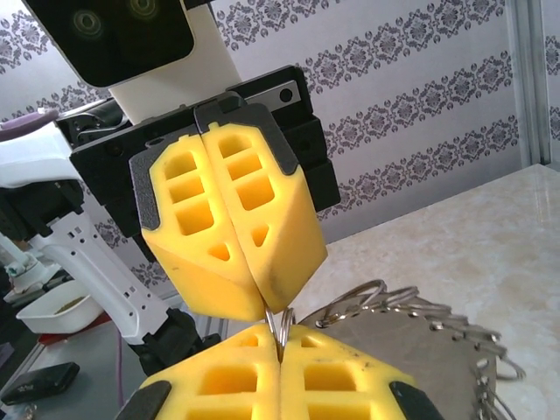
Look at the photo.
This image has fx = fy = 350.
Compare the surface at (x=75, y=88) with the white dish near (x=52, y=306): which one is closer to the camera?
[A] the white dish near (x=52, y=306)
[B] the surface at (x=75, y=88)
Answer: B
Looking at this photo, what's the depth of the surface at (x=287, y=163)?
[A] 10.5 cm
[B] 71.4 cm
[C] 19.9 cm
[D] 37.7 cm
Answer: A
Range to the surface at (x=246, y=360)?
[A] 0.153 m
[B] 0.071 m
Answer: B
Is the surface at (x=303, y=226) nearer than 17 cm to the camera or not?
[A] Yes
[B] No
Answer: A
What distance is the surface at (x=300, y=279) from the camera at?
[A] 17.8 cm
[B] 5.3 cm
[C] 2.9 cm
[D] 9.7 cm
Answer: D
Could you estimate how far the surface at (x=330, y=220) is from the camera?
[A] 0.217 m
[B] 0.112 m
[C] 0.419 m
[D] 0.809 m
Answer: D
